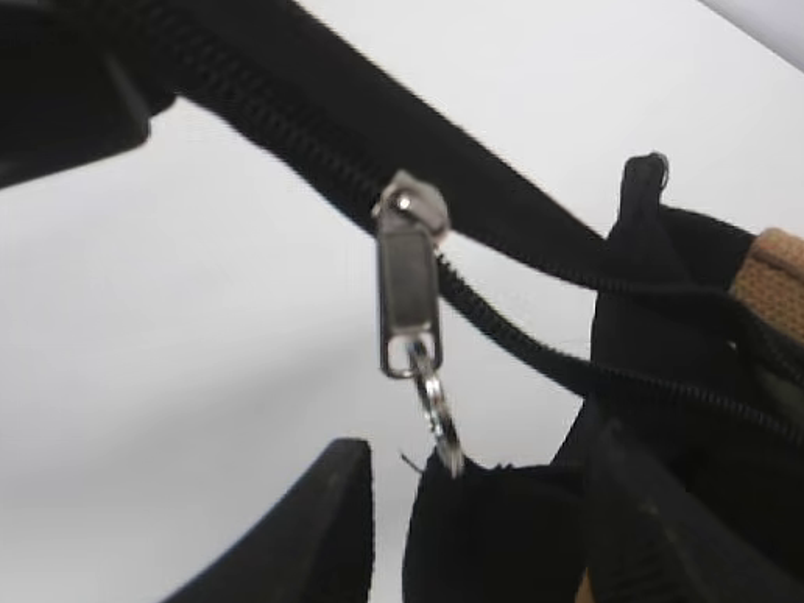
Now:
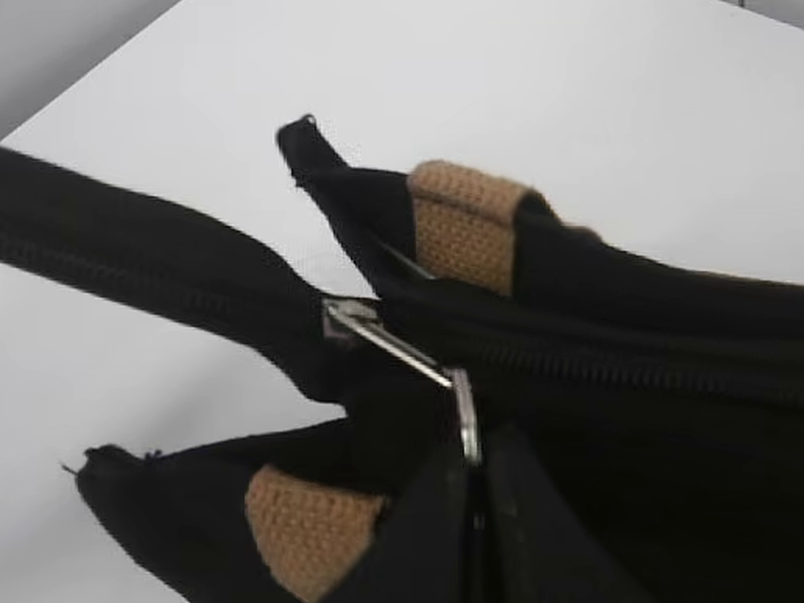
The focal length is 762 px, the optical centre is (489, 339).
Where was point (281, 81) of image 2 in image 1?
[443, 78]
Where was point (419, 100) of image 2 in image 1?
[582, 141]
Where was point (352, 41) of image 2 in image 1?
[523, 63]
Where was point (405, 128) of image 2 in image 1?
[563, 163]
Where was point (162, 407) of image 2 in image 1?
[260, 360]
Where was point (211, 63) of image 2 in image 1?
[374, 37]
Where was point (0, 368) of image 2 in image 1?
[89, 268]
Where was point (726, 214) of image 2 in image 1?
out of view
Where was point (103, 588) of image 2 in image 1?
[158, 529]
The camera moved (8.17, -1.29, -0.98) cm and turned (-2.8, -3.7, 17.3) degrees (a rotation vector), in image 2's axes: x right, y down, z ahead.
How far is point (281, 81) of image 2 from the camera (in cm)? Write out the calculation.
Match in image 1: (443, 78)
Lens distortion: small
Without the rotation = (443, 78) rotated by (2.8, 3.7, -17.3) degrees = (409, 56)
Parallax in x = 409 - 281 = 128 px
Pixels from centre = 409 - 489 = -80 px
Depth = (focal length * move right - pixels from centre * move ahead) / parallax = (762 * 8.17 - (-80) * (-0.98)) / 128 = (6225.54 - 78.4) / 128 = 6147.14 / 128 = 48.0 cm
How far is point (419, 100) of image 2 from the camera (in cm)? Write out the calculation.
Match in image 1: (582, 141)
Lens distortion: small
Without the rotation = (582, 141) rotated by (2.8, 3.7, -17.3) degrees = (563, 73)
Parallax in x = 563 - 419 = 144 px
Pixels from centre = 563 - 489 = 74 px
Depth = (focal length * move right - pixels from centre * move ahead) / parallax = (762 * 8.17 - 74 * (-0.98)) / 144 = (6225.54 - (-72.52)) / 144 = 6298.06 / 144 = 43.7 cm
